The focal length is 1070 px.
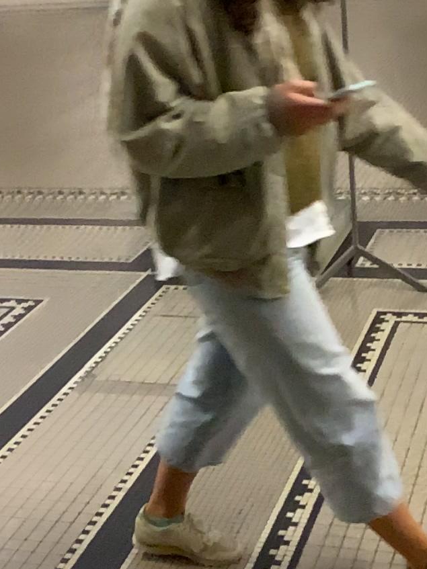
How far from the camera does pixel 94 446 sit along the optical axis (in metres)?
3.15

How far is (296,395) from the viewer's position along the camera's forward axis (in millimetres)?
2169

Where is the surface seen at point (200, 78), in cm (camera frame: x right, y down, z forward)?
(-2, -36, 189)

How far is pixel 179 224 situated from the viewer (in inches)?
79.3

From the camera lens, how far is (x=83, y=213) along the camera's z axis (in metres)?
5.02

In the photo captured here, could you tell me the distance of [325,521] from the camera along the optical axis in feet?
8.73

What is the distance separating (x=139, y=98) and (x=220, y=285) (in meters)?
0.38

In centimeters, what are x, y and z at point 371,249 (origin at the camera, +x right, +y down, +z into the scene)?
(66, -15, 446)

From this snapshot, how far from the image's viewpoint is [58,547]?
2709 mm

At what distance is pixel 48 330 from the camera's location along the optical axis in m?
4.01

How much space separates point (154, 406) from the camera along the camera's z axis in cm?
336

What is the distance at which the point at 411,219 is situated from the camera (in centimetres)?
472

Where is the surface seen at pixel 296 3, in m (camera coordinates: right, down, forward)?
(0.16, -0.55, 2.09)
